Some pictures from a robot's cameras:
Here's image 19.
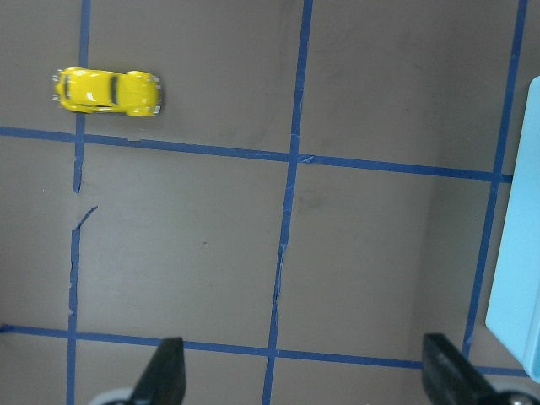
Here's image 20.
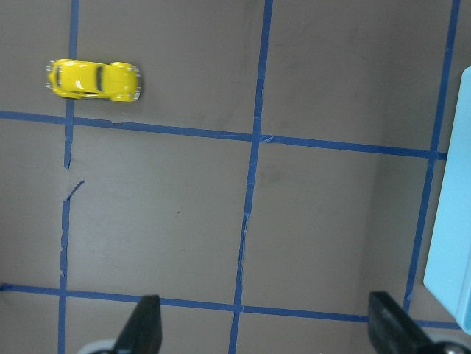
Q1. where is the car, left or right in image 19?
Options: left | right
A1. left

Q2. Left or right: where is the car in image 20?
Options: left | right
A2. left

